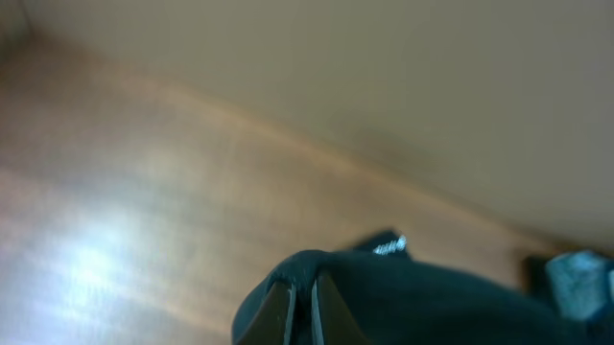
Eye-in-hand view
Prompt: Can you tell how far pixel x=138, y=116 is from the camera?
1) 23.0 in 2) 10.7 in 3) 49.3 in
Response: 1)

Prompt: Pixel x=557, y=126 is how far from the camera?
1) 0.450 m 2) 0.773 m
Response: 1)

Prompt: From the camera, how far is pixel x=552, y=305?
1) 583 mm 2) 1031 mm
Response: 1)

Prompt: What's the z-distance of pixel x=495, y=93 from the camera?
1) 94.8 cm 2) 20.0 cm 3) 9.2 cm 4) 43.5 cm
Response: 4)

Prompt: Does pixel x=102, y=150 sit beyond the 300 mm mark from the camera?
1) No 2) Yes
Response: 2)

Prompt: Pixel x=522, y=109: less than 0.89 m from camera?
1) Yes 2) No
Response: 1)

